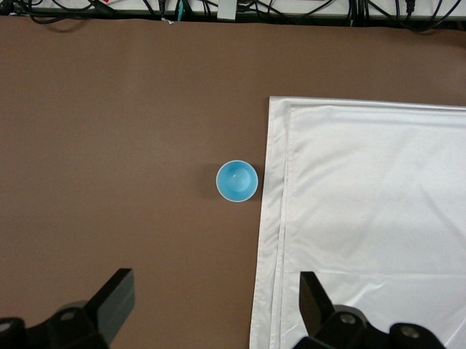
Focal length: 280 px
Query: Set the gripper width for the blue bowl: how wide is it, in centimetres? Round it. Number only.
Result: 8
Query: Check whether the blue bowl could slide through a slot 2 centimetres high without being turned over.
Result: No
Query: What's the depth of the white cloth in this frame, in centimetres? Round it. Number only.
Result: 59
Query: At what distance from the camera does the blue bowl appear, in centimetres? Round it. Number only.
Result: 59
